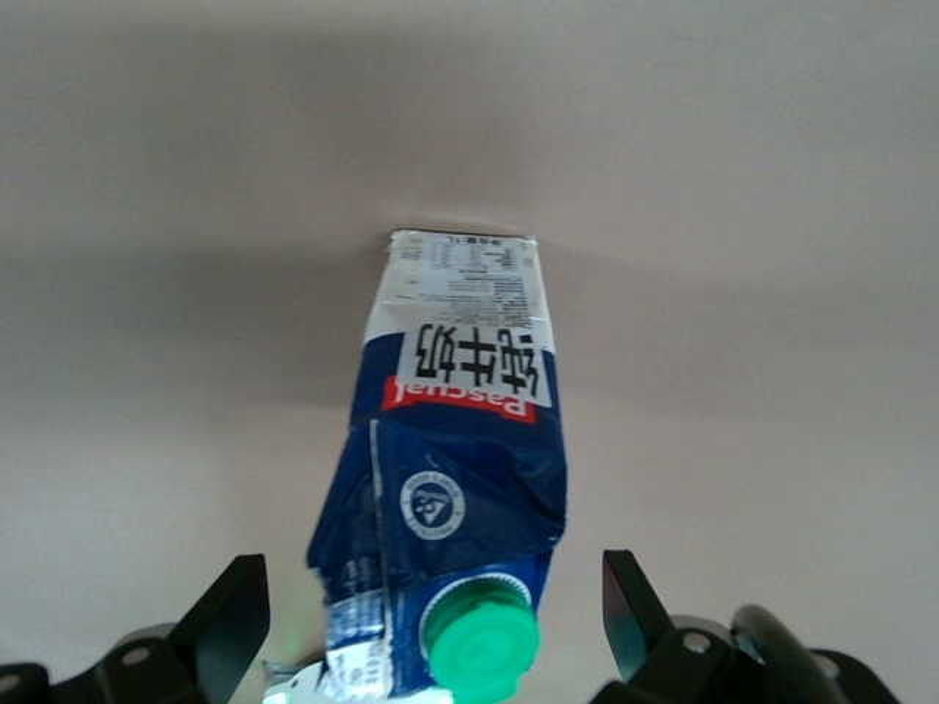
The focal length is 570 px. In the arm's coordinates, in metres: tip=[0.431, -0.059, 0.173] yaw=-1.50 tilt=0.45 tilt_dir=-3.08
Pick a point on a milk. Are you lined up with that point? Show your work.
Milk: pixel (458, 426)
Where the gripper would land: (435, 560)
Offset right in the image ≈ 0.007 m
Offset up in the image ≈ 0.033 m
Image right, in the arm's axes = (cos(yaw), sin(yaw)) = (cos(-1.50), sin(-1.50)) = (0.071, -0.997)
Image up, in the arm's axes = (-sin(yaw), cos(yaw)) = (0.997, 0.071)
Move = offset right × image right + offset up × image up = 0.007 × (0.071, -0.997) + 0.033 × (0.997, 0.071) = (0.033, -0.005) m
New position = tip + move = (0.431, -0.059) + (0.033, -0.005) = (0.464, -0.064) m
Length of the move = √(0.033² + (-0.005)²) = 0.033 m
Lined up (within 0.02 m)? 0.033 ≥ 0.02, so no
